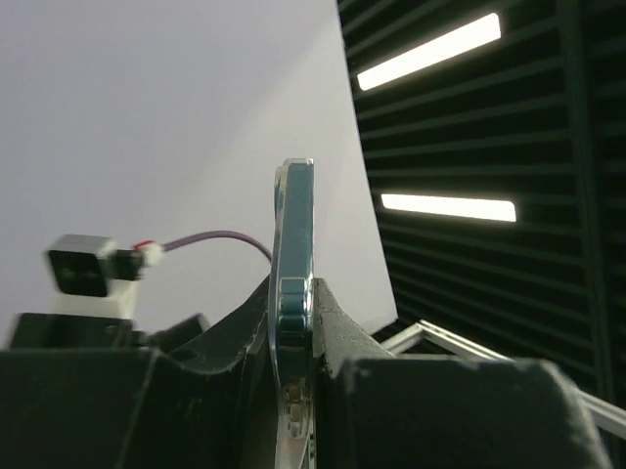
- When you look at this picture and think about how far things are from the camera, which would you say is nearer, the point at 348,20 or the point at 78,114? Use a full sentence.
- In the comparison between the point at 348,20 and the point at 78,114, the closer to the camera is the point at 78,114.
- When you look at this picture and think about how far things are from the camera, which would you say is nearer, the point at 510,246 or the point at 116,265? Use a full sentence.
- In the comparison between the point at 510,246 and the point at 116,265, the closer to the camera is the point at 116,265.
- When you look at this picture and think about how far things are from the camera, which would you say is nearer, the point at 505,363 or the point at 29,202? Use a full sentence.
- In the comparison between the point at 505,363 and the point at 29,202, the closer to the camera is the point at 505,363.
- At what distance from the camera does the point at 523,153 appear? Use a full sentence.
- The point at 523,153 sits 201.3 cm from the camera.
